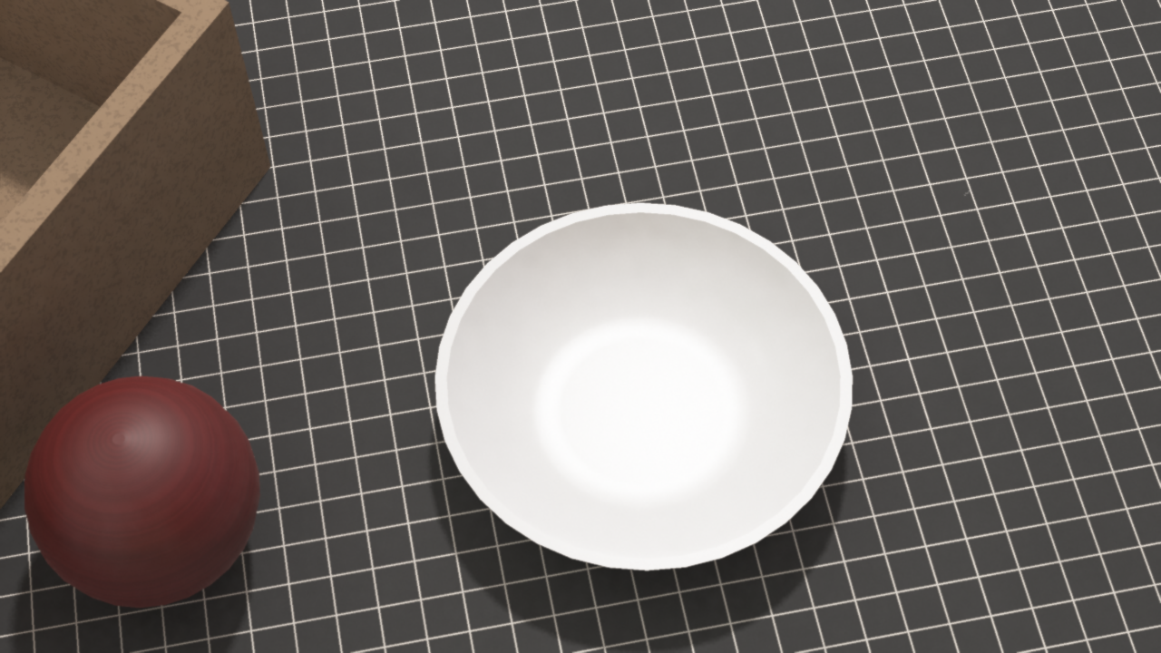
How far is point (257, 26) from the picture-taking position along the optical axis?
60.1 centimetres

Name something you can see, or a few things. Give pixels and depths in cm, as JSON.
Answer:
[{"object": "bowl", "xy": [643, 386], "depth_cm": 53.2}]

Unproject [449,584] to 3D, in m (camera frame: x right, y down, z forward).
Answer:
(-0.034, 0.067, 0.508)

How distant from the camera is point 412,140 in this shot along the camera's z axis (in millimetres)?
579

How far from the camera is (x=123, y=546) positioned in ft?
1.52

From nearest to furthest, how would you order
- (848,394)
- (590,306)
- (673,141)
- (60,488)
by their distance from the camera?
(60,488)
(848,394)
(590,306)
(673,141)

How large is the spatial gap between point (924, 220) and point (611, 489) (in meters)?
0.13

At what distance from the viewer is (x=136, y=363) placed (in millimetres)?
542

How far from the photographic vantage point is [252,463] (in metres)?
0.49

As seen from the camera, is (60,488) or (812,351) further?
(812,351)

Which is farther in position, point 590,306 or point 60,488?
point 590,306

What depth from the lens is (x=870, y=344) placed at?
1.781ft

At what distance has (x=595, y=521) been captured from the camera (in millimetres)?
509

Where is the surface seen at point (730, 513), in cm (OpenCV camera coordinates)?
(3.9, 4.9, 50.7)

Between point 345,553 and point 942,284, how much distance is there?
0.18m

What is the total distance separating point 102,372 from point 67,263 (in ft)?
0.17

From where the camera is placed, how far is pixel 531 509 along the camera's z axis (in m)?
0.50

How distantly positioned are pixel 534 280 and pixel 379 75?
9.6cm
